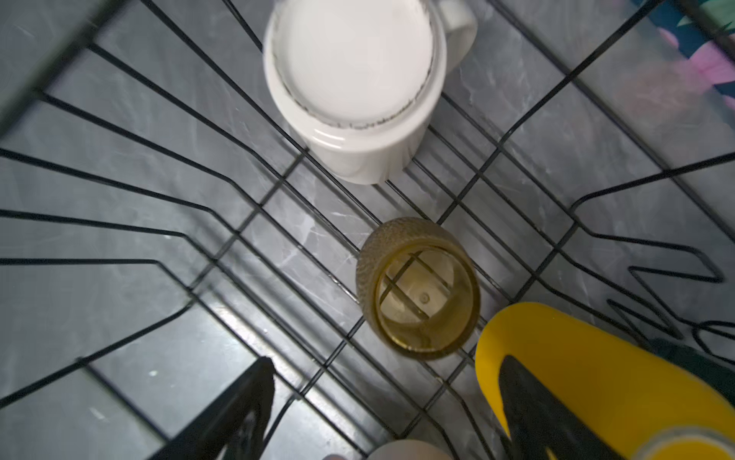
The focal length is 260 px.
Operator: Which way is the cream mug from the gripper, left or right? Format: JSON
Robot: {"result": "left"}
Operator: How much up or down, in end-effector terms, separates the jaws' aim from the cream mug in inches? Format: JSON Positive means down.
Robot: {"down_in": -3.8}
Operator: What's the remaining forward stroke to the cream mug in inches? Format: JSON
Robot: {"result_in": 2.6}
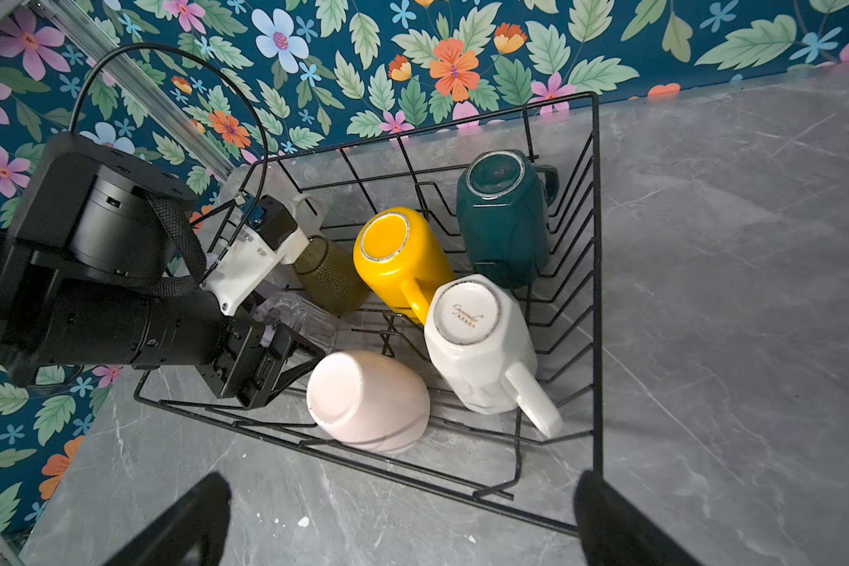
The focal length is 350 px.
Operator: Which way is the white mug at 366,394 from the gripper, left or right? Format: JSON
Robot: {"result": "left"}
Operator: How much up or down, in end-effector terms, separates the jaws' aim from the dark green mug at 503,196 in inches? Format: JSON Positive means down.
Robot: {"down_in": -1.2}
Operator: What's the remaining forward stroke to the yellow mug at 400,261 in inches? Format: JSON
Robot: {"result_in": 8.7}
